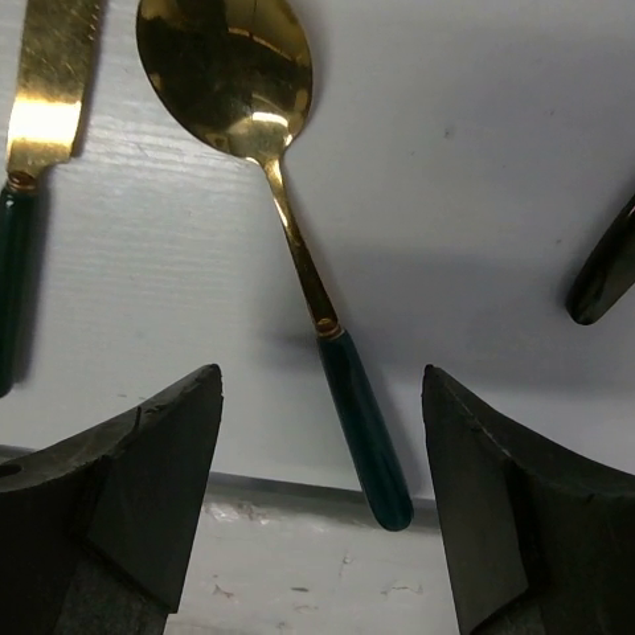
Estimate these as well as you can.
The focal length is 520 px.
Distance from the fingertips to the dark green handle at 368,437: 36 mm.
Laterally, the gold spoon lies away from the gripper tips by 22 mm to the left.
Depth-wise, along the approach, the gold spoon lies in front of the fingers by 44 mm.
